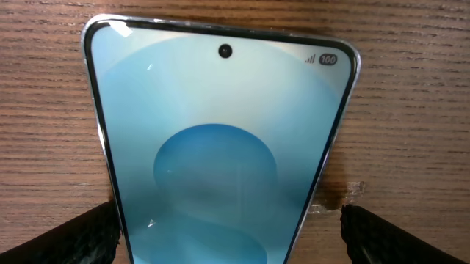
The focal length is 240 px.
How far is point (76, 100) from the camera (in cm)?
7.6
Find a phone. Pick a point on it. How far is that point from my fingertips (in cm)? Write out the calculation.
Where the fingertips would meet: at (233, 216), depth ≈ 9.5 cm
Phone: at (221, 97), depth ≈ 6.8 cm
Forward = object depth − fingertip depth = 6.8 − 9.5 = -2.7 cm
Right of the fingertips ≈ -0.3 cm
Down from the fingertips ≈ -4.4 cm
Distance = √(forward² + right² + down²) = √((-2.7)² + (-0.3)² + (-4.4)²) = 5.2 cm
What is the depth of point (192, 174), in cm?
8.0
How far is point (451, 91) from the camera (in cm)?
7.9
